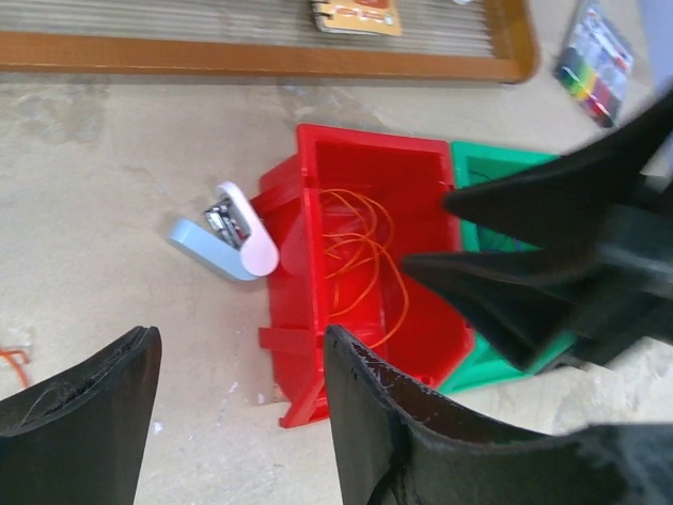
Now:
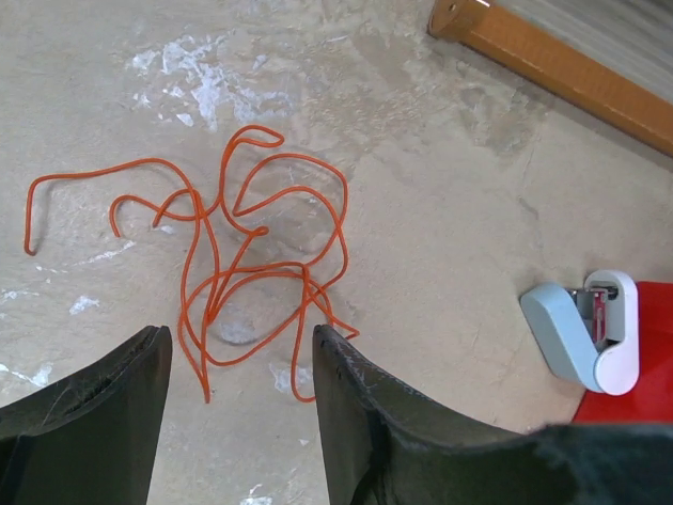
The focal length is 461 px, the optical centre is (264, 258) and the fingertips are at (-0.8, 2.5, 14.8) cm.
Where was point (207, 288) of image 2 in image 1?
out of view
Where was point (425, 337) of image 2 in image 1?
[104, 316]
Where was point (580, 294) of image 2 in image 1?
[211, 212]
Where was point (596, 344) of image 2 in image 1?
[238, 244]
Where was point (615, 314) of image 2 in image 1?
[238, 215]
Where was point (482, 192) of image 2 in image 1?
[86, 178]
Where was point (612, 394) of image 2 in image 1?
[266, 274]
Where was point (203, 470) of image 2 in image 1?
out of view
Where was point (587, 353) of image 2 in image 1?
[230, 256]
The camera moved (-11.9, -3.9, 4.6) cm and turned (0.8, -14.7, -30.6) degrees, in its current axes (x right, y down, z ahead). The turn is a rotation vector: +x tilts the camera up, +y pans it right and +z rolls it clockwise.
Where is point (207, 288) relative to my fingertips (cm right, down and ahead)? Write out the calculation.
Same point in image 1: out of view, so can't triangulate
Depth: about 22.3 cm
Right of the camera = (x - centre x) * depth / focal length = (207 - 264) * 22.3 / 461 = -2.8 cm
Down from the camera = (y - centre y) * depth / focal length = (288 - 258) * 22.3 / 461 = 1.5 cm
Offset = (right, down, depth) - fingertips = (-2.8, 1.5, 22.3) - (-0.8, 2.5, 14.8) = (-2.0, -1.0, 7.5) cm
Is that point where the fingertips would close? no
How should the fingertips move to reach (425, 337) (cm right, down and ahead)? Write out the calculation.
Same point in image 1: (104, 316)
Lens distortion: small
Corrected for the turn = (104, 316) rotated by (-0.8, 14.7, 30.6) degrees = (215, 264)
Disparity in x = 215 - 425 = -210 px
Pixels from centre = 215 - 264 = -49 px
Depth = (focal length * move right - pixels from centre * move ahead) / disparity = (461 * (-11.9) - (-49) * 4.6) / (-210) = (-5485.9 - (-225.4)) / (-210) = -5260.5 / (-210) = 25.1 cm
Right of the camera = (x - centre x) * depth / focal length = (425 - 264) * 25.1 / 461 = 8.8 cm
Down from the camera = (y - centre y) * depth / focal length = (337 - 258) * 25.1 / 461 = 4.3 cm
Offset = (right, down, depth) - fingertips = (8.8, 4.3, 25.1) - (-0.8, 2.5, 14.8) = (9.6, 1.8, 10.3) cm
Is that point where the fingertips would close? no
